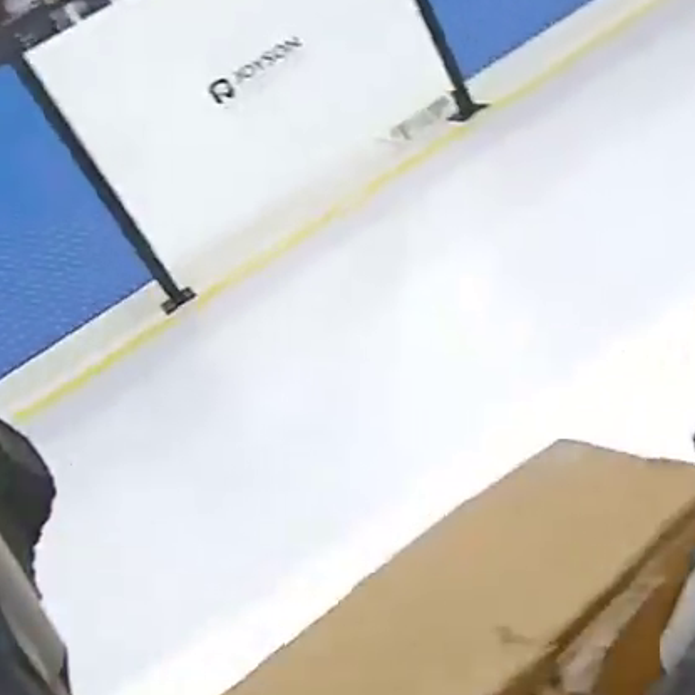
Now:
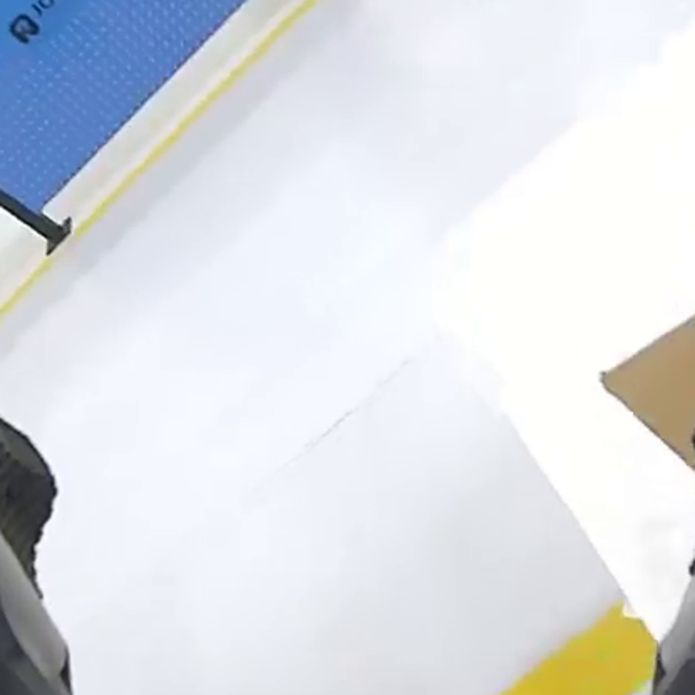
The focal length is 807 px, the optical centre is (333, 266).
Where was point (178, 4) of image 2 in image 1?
[34, 301]
